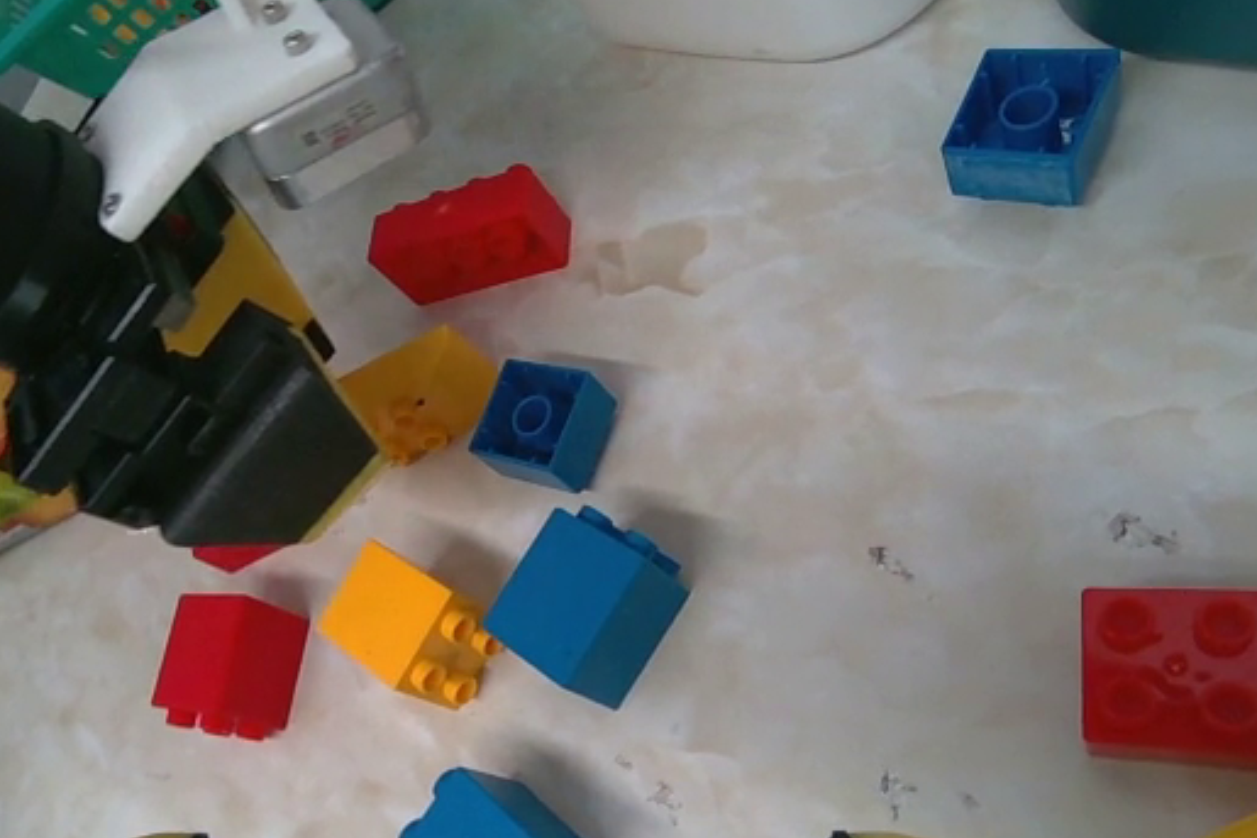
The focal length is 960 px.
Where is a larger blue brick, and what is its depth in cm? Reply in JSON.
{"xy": [591, 599], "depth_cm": 24.0}
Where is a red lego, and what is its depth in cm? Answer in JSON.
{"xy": [486, 233], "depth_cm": 31.6}
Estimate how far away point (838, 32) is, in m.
0.285
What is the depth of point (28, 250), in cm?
20.6
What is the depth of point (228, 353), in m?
0.226
